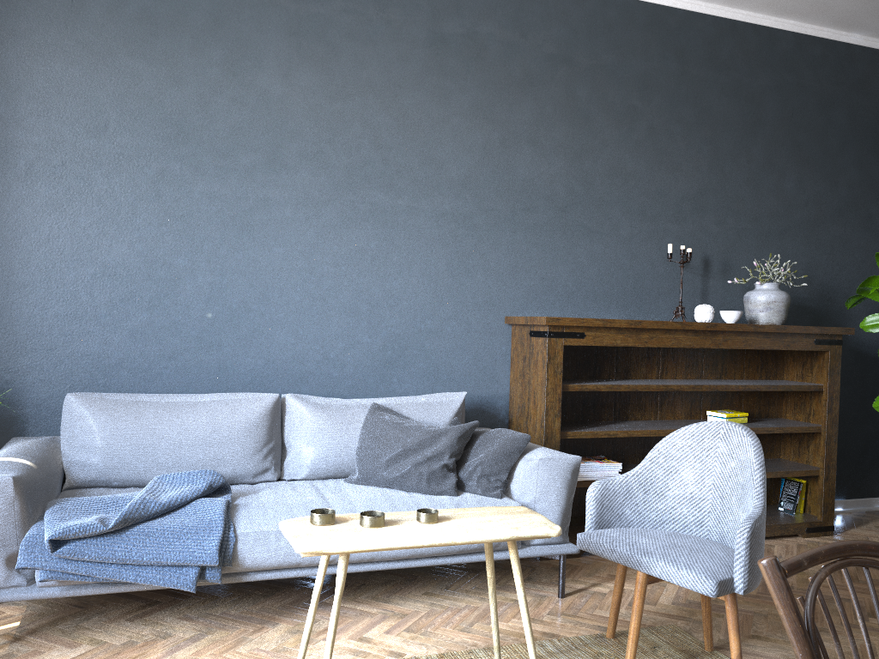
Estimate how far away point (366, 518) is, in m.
2.16
